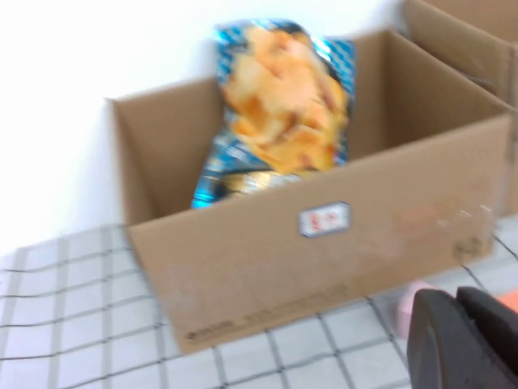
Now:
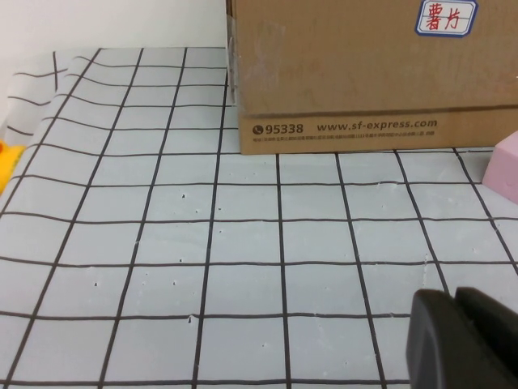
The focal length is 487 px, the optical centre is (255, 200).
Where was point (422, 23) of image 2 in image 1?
[306, 228]
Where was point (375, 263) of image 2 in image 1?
out of view
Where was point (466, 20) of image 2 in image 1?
[345, 217]
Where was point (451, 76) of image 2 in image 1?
[345, 255]
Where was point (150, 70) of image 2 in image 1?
[79, 268]
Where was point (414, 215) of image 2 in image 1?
out of view
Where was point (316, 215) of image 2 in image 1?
out of view
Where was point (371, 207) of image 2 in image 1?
out of view
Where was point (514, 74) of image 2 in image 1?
[397, 239]
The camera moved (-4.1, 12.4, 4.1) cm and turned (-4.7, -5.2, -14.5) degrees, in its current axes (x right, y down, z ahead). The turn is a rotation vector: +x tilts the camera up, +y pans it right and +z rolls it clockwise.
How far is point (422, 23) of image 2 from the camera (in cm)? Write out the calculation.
In image 1: (306, 228)
Lens distortion: small
With the camera's turn undone = (306, 228) rotated by (4.7, 5.2, 14.5) degrees = (347, 206)
Disparity in y = 206 - 23 = 183 px
Pixels from centre = 206 - 200 = 6 px
Depth = (focal length * move down - pixels from centre * move ahead) / disparity = (487 * 12.4 - 6 * 4.1) / 183 = (6038.8 - 24.6) / 183 = 6014.2 / 183 = 32.9 cm
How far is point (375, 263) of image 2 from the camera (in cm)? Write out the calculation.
In image 1: out of view, so can't triangulate
Depth by eye ~ 31.6 cm
